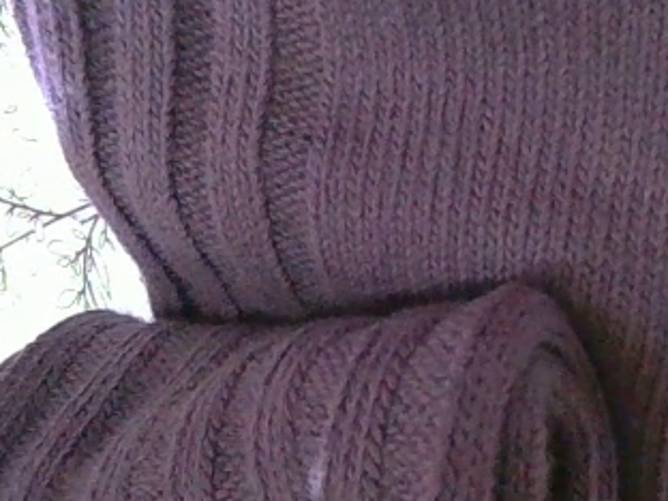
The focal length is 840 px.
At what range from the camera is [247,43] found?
0.091 m

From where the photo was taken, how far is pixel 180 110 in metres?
0.097

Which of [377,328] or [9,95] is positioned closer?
[377,328]

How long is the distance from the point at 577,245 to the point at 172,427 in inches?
1.83

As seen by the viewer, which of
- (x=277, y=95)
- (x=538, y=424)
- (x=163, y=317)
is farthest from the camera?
(x=163, y=317)

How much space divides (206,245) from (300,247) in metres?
0.014

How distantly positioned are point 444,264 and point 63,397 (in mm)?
51

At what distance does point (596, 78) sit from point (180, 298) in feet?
0.207

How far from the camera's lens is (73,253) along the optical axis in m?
0.146

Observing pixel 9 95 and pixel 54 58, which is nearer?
pixel 54 58

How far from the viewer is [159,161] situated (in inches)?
3.98

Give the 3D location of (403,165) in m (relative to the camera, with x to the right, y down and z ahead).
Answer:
(0.007, -0.009, 0.087)

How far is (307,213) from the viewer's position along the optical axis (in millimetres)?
95

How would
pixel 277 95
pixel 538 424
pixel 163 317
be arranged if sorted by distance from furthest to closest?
pixel 163 317 > pixel 277 95 > pixel 538 424

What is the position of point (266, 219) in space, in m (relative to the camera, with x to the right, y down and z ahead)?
(-0.008, -0.004, 0.098)

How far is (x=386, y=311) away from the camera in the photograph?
0.312ft

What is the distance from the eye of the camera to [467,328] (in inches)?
2.91

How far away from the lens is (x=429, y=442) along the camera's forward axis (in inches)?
2.64

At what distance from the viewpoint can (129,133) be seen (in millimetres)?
101

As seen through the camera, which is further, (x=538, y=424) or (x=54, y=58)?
(x=54, y=58)

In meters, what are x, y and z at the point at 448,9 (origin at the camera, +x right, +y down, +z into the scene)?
(0.011, -0.022, 0.078)

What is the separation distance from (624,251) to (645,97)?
0.050ft
